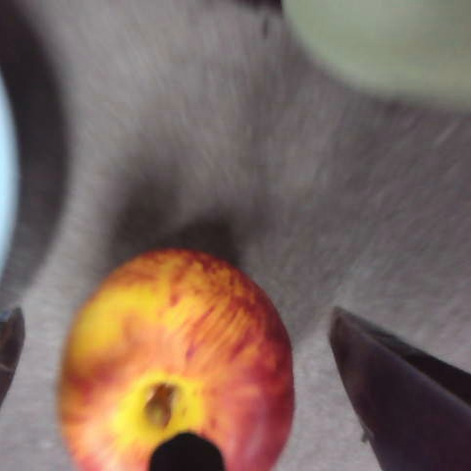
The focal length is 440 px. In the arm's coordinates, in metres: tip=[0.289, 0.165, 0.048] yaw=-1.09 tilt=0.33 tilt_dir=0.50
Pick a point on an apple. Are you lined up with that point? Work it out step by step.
Apple: at (177, 358)
Going straight down, the gripper lands at: (179, 319)
Offset right in the image ≈ 0.000 m
Offset up in the image ≈ -0.004 m
Image right, in the arm's axes = (cos(yaw), sin(yaw)) = (cos(-1.09), sin(-1.09)) = (0.462, -0.887)
Image up, in the arm's axes = (-sin(yaw), cos(yaw)) = (0.887, 0.462)
Move = offset right × image right + offset up × image up = 0.000 × (0.462, -0.887) + (-0.004) × (0.887, 0.462) = (-0.004, -0.002) m
Target = tip + move = (0.289, 0.165) + (-0.004, -0.002) = (0.285, 0.163) m
Distance to move = √((-0.004)² + (-0.002)²) = 0.004 m
Lined up (within 0.02 m)? 0.004 < 0.02, so yes
